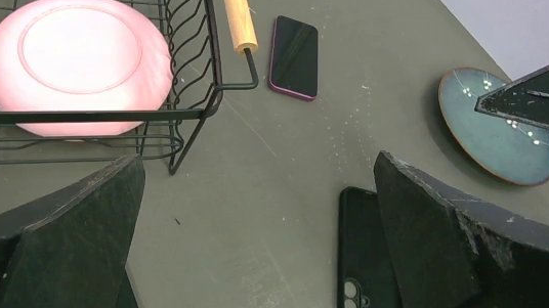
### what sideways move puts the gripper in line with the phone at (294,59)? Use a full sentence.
With respect to the gripper tips, the lateral displacement of the phone at (294,59) is 5.2 cm right.

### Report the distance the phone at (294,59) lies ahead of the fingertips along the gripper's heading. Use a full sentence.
Depth-wise, along the approach, the phone at (294,59) lies in front of the fingers by 35.0 cm.

